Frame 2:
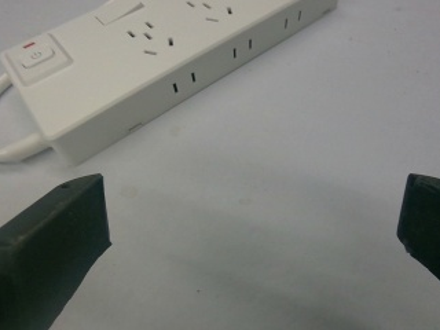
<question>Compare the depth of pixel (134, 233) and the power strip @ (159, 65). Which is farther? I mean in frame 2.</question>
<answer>power strip @ (159, 65)</answer>
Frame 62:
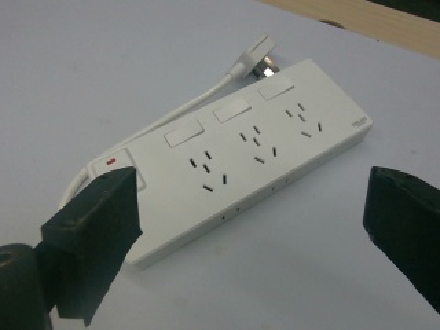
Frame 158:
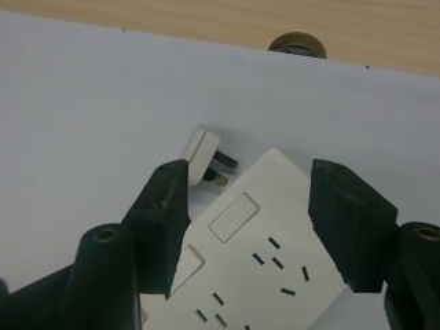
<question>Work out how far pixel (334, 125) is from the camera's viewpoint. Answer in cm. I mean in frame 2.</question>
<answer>16.3</answer>
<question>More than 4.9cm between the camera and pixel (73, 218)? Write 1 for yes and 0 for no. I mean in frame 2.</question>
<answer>1</answer>
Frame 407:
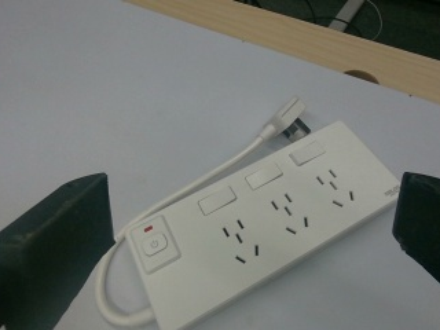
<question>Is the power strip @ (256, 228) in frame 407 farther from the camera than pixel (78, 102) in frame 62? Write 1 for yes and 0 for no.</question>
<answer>0</answer>
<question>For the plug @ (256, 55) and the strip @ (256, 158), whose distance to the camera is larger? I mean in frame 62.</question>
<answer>plug</answer>
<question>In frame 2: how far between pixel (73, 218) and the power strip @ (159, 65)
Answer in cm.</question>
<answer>11.3</answer>
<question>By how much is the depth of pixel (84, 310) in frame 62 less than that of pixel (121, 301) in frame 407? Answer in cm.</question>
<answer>16.3</answer>
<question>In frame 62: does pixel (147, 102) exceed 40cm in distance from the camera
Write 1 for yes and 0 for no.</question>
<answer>0</answer>
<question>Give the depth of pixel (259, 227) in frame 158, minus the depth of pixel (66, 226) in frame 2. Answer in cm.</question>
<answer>10.1</answer>
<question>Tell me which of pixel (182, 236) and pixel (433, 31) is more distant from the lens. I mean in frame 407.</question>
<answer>pixel (433, 31)</answer>
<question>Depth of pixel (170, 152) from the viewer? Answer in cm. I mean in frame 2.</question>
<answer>16.2</answer>
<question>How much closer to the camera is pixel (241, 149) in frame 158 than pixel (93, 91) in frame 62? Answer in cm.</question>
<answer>7.6</answer>
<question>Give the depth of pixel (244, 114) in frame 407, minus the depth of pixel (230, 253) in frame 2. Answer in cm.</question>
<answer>18.4</answer>
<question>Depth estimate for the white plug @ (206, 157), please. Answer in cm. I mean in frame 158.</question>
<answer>18.1</answer>
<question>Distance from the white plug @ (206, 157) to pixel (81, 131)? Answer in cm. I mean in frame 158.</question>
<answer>11.6</answer>
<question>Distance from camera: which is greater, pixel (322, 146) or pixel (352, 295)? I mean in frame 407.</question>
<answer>pixel (322, 146)</answer>
